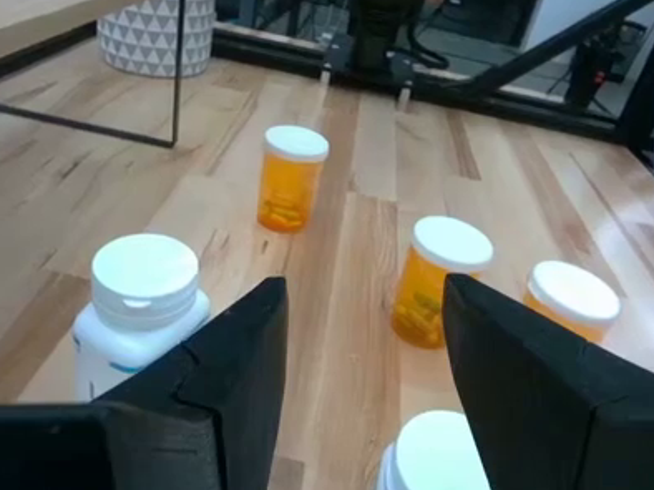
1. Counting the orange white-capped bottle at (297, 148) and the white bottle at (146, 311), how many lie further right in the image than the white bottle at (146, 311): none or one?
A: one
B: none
A: one
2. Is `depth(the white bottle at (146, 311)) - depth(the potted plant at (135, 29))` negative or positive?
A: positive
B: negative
B: negative
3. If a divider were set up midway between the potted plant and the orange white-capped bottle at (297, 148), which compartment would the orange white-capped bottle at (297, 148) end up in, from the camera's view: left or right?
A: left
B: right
B: right
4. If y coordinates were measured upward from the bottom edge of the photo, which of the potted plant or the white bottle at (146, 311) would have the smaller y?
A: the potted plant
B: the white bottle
B: the white bottle
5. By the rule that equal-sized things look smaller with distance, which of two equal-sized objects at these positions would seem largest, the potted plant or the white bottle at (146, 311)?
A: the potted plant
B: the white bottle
B: the white bottle
